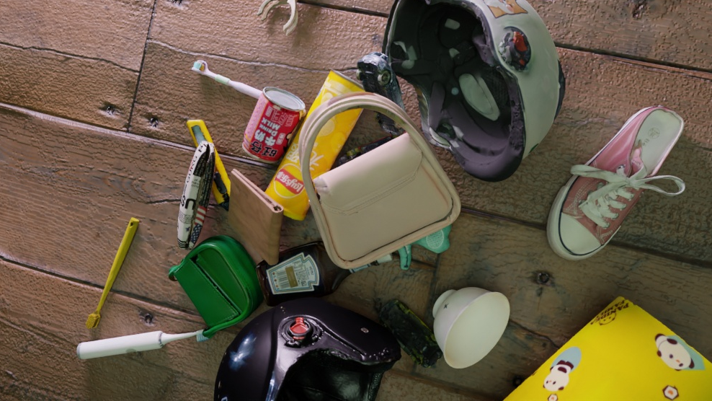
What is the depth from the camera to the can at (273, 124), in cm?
95.6
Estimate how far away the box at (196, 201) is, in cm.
97.2
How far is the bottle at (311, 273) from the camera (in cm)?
95.8
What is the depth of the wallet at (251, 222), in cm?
94.9
